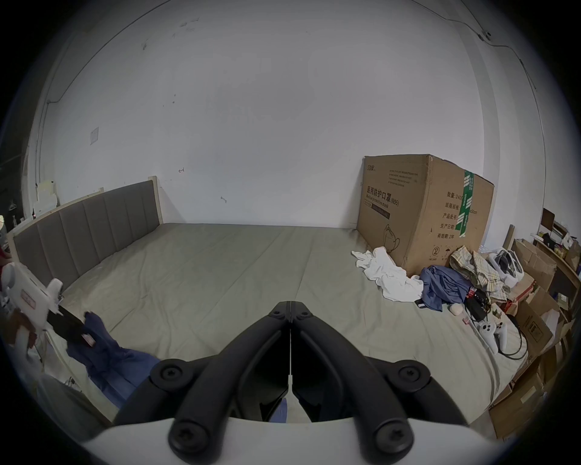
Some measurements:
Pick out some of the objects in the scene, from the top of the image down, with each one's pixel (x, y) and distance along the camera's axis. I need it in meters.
- large cardboard box: [422, 208], 0.482 m
- white cloth: [379, 267], 0.626 m

